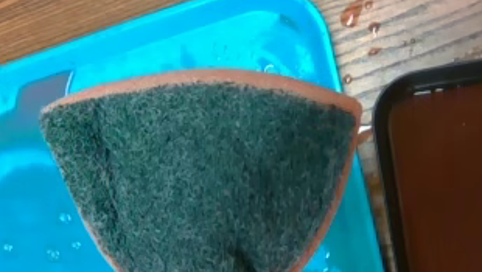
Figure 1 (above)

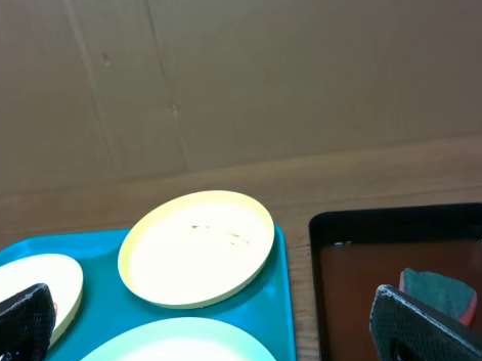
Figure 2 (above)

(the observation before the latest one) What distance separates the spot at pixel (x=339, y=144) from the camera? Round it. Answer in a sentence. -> That's 0.09m.
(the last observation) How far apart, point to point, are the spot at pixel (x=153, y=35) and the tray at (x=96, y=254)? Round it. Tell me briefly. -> approx 0.36m
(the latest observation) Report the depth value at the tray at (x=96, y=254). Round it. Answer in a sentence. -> Its depth is about 0.44m.
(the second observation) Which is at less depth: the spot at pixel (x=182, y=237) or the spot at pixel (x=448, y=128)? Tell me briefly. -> Going with the spot at pixel (x=182, y=237).
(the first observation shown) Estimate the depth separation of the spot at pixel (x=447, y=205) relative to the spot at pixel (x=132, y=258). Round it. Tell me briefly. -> Close to 0.22m.
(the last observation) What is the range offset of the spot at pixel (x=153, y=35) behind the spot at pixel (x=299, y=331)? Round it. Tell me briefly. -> 0.25m.
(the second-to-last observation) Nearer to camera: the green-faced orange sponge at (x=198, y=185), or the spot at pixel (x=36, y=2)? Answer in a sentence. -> The green-faced orange sponge at (x=198, y=185) sits closer.
